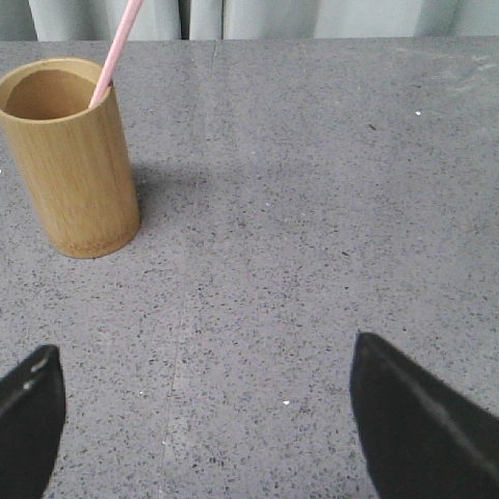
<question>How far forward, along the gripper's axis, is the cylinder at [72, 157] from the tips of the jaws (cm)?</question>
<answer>approximately 22.9 centimeters</answer>
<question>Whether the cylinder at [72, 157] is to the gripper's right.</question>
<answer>no</answer>
